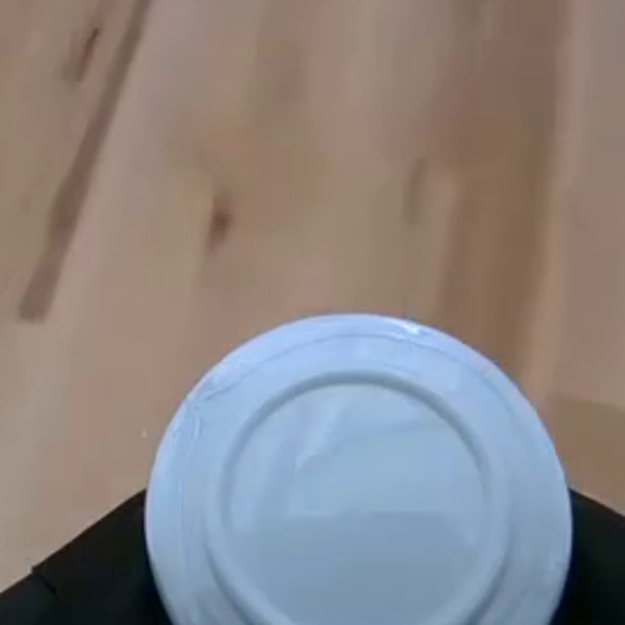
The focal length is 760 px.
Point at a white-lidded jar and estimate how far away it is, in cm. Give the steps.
Pixel: (361, 523)
Edges: (151, 472), (566, 576)
Size in pixels = √((566 − 151)² + (576 − 472)²) = 428 px
True size ≈ 4.4 cm
Depth = focal length × true size / size in pixels = 760 × 4.4 / 428 = 7.8 cm
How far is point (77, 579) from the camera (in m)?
0.071
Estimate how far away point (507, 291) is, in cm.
28.1
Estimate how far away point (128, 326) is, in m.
0.266
